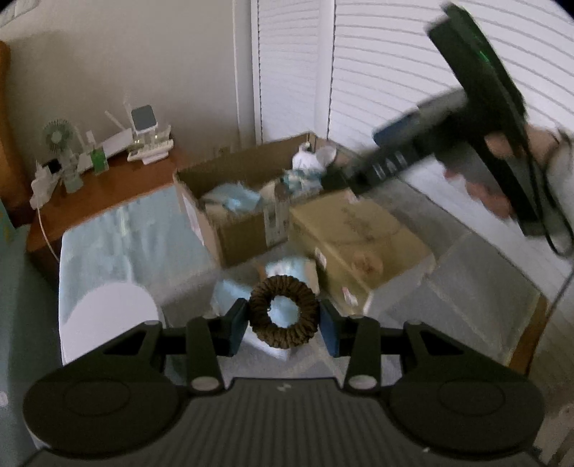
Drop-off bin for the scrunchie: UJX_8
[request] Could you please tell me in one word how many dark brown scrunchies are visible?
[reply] One
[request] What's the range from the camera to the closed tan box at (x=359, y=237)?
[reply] 24.6cm
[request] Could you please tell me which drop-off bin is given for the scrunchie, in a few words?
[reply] Bin UJX_8
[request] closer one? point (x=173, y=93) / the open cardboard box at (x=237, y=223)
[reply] The open cardboard box at (x=237, y=223)
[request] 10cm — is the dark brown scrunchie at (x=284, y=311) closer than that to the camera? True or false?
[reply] False
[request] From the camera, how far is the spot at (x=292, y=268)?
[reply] 24.1cm
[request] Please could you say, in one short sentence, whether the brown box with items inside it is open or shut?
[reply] The brown box is open at the top.
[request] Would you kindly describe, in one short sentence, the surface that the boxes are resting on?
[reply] The boxes are resting on a flat grey surface.
